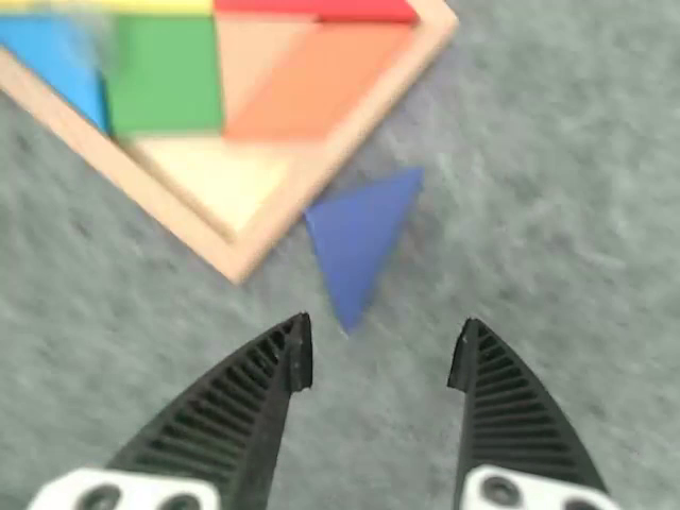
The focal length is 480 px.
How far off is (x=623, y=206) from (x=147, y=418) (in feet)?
0.66

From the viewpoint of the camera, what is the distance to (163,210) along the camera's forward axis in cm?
16.3

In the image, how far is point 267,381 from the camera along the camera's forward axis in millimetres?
101

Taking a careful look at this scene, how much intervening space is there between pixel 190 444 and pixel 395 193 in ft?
0.37

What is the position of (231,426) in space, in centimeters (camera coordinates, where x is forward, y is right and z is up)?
(8.9, -1.9, -3.3)

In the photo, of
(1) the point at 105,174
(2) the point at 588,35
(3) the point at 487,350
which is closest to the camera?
(3) the point at 487,350

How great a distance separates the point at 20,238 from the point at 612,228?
0.726ft

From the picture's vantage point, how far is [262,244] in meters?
0.17

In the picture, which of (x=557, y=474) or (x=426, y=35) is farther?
(x=426, y=35)

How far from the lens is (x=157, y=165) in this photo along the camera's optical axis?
16.8 cm

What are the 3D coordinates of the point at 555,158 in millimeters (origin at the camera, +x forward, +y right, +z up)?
(187, 85, 35)

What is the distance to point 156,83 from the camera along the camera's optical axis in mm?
158

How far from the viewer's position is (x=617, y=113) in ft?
0.62

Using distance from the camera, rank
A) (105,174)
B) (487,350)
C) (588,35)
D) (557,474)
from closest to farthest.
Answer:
(557,474)
(487,350)
(105,174)
(588,35)

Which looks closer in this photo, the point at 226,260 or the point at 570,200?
the point at 226,260

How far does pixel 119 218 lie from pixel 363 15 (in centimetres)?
11.0

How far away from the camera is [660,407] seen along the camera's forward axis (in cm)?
20.4

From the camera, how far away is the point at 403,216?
17.3cm

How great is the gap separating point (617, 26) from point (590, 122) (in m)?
0.04

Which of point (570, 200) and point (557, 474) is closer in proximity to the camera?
point (557, 474)

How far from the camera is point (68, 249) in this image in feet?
0.56

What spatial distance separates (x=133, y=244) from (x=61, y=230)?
0.03m

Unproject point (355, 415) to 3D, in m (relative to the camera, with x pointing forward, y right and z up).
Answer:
(0.187, 0.008, -0.065)
